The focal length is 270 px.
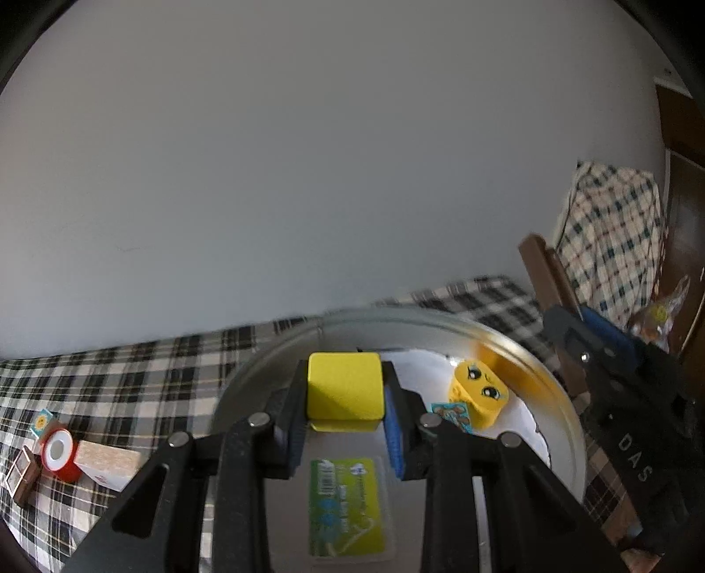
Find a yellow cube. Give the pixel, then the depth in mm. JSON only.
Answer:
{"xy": [344, 390], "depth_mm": 98}

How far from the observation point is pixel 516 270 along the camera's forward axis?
19.28 inches

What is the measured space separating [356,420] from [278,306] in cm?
27.1

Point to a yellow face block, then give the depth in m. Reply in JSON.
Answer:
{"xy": [479, 395], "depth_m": 0.198}

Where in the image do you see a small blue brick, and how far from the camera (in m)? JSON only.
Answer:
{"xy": [456, 412], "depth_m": 0.185}

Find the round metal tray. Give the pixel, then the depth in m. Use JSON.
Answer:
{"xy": [520, 348], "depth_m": 0.201}

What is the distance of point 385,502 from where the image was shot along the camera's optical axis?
0.130 metres

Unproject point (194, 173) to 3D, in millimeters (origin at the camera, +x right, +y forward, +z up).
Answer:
(-161, 233, 138)

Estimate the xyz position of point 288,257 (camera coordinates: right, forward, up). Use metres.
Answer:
(-0.067, 0.319, 0.054)

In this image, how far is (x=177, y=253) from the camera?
0.880 ft

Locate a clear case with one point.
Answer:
(346,511)

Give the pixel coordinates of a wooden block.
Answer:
(108, 465)

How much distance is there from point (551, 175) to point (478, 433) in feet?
1.746

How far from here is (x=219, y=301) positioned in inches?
12.37

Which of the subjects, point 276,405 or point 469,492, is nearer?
point 469,492

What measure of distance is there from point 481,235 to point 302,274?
11.97 inches

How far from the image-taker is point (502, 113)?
29.6cm

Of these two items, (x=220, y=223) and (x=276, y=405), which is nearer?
(x=276, y=405)

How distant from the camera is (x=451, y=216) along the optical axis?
14.47 inches

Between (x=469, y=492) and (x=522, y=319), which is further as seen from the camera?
(x=522, y=319)

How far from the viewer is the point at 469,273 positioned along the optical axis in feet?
1.447

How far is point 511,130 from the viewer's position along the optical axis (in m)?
0.316

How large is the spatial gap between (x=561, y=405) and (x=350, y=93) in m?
0.370
